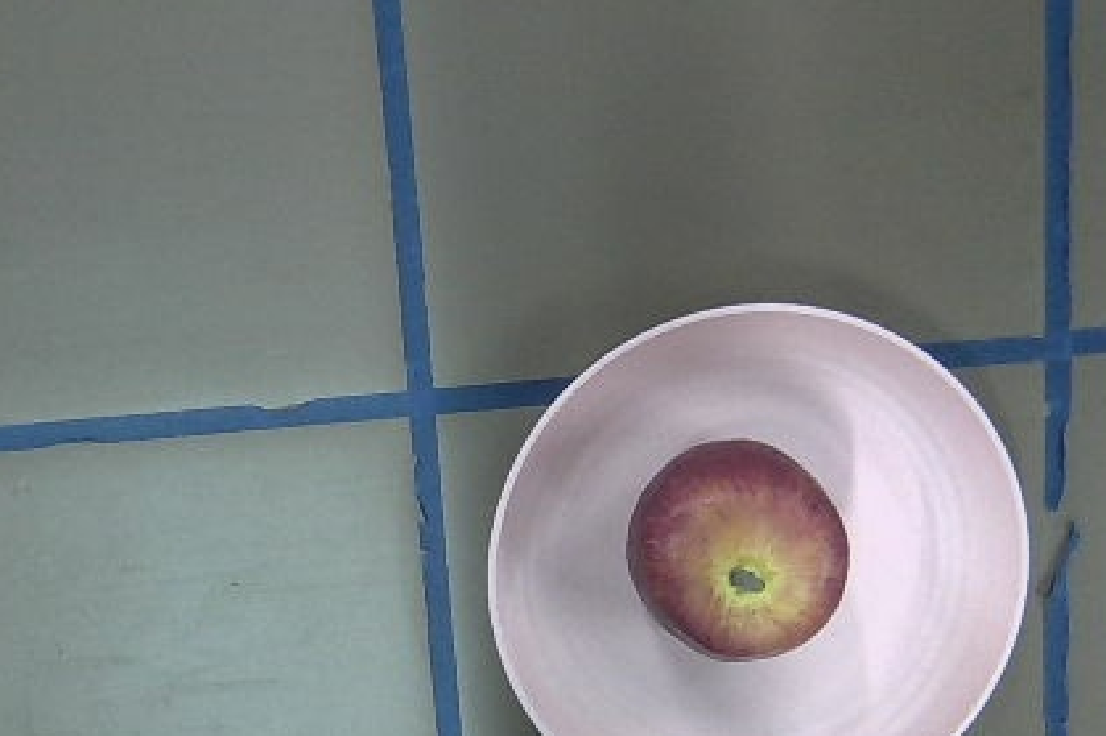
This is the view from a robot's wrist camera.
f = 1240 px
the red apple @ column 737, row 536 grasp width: 7.5cm
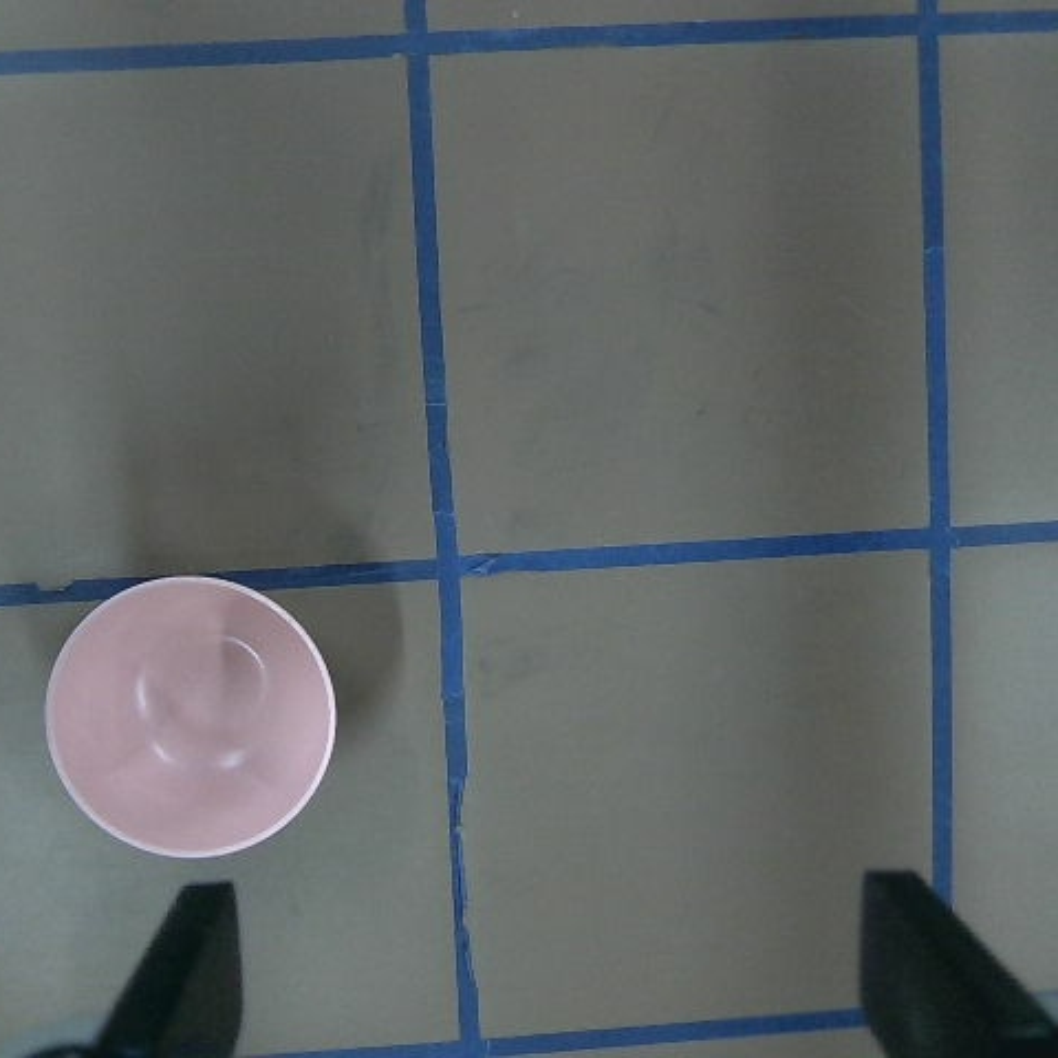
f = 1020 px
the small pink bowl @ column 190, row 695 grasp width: 11.9cm
